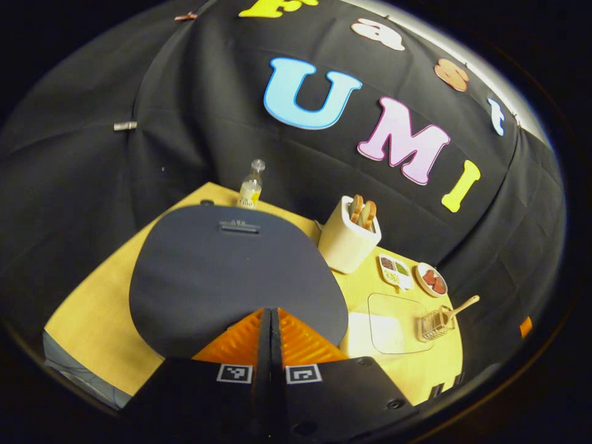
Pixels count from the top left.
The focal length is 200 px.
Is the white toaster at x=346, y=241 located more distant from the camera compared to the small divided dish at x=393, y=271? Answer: No.
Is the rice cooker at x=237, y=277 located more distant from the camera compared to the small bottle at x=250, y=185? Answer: No.
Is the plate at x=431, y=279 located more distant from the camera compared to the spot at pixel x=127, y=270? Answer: Yes.
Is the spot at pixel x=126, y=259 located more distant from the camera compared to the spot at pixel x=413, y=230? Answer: No.
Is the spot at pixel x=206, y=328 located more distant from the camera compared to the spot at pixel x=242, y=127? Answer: No.
